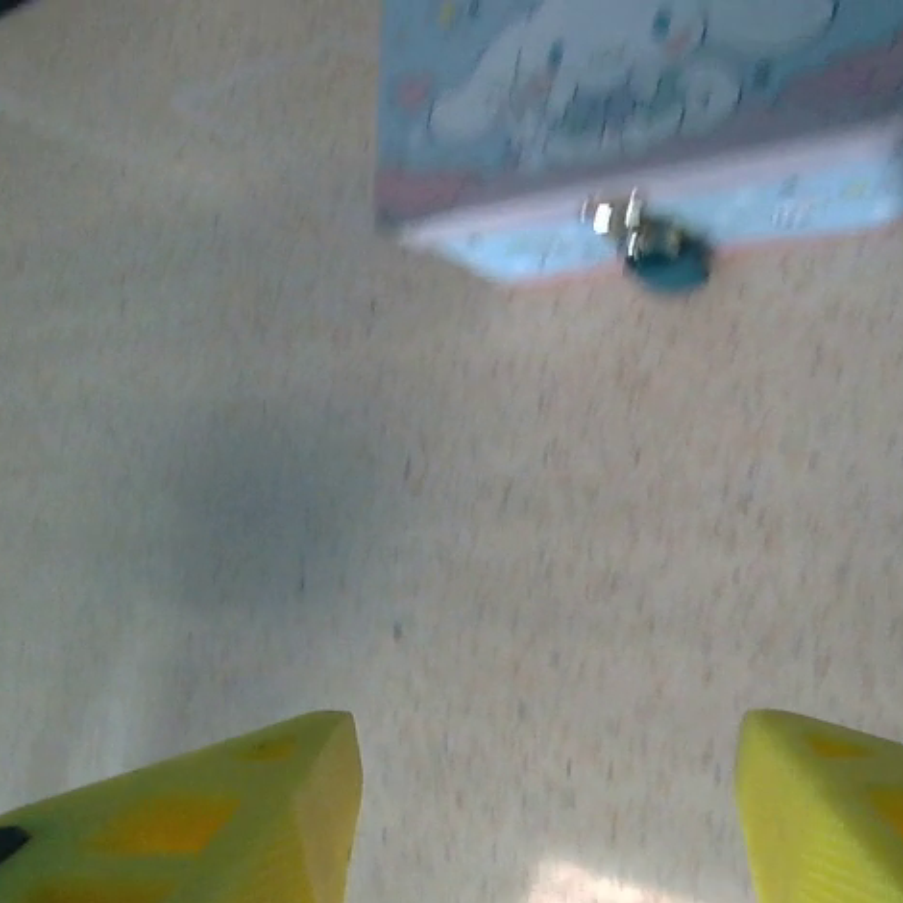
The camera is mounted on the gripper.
1. Which way, left or right, should the padlock be dragged across the image to reach the cartoon rabbit lid?
left
2. In this photo, would you say the cartoon rabbit lid is down or up from the padlock?
up
